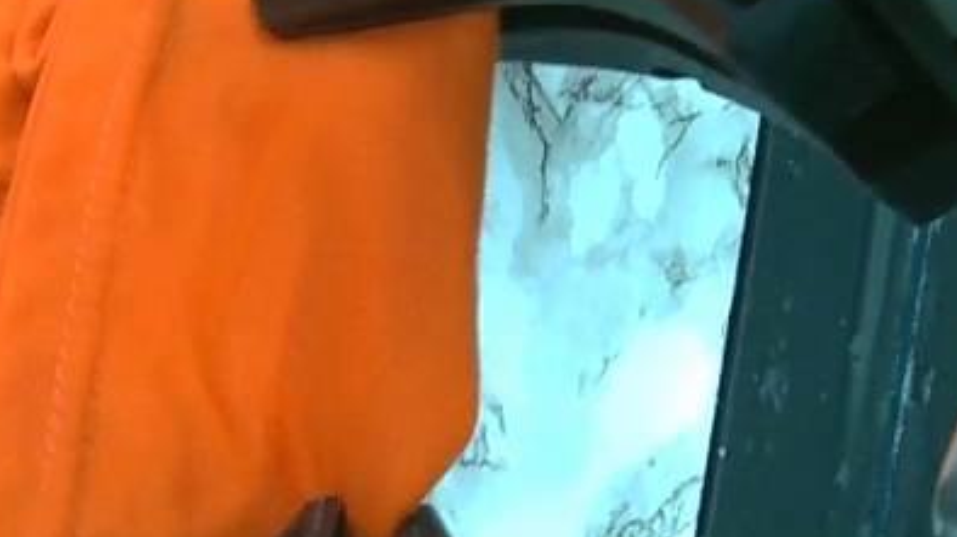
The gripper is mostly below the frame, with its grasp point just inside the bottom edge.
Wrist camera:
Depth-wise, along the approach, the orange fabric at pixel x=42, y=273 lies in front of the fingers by 39 mm.
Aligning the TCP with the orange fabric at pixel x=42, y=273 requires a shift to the left.
